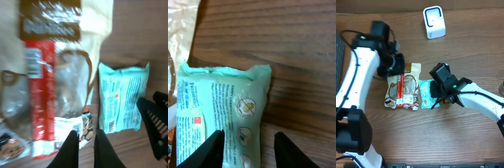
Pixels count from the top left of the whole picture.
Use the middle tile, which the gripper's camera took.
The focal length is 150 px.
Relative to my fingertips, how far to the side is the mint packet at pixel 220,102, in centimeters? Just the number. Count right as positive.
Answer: -2
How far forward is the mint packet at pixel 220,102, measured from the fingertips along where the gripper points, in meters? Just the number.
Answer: 0.02
